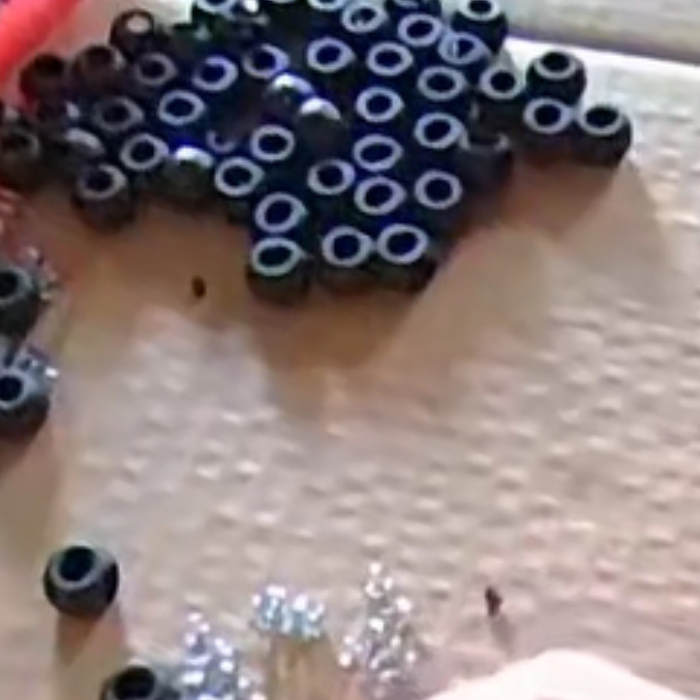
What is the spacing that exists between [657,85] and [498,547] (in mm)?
141

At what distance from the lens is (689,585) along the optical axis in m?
0.343

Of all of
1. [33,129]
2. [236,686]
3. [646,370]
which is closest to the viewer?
[236,686]

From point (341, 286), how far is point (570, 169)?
0.217 ft

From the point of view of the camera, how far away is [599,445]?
36.2 cm

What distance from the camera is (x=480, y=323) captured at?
382 millimetres

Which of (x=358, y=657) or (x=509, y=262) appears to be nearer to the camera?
(x=358, y=657)

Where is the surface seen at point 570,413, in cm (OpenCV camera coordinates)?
(5.0, 1.5, 36.8)

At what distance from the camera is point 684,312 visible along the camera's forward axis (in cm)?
38.1

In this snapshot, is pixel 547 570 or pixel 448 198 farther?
pixel 448 198

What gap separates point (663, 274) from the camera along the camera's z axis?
0.388 metres

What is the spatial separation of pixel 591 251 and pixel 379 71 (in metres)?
0.075

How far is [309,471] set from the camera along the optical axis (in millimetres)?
364

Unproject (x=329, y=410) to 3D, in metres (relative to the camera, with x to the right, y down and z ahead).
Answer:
(-0.005, 0.014, 0.375)

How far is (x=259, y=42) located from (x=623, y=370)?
133mm

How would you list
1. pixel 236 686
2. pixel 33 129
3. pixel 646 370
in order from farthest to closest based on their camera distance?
pixel 33 129 > pixel 646 370 > pixel 236 686

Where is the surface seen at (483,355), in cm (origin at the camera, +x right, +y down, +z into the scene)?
(3.1, 0.1, 37.7)

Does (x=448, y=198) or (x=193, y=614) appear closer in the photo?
(x=193, y=614)

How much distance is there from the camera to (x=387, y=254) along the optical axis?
38.4 cm

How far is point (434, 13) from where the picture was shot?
429 mm

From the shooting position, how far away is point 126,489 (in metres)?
0.366

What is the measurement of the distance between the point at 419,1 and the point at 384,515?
0.151 meters

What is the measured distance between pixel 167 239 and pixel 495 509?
0.108m
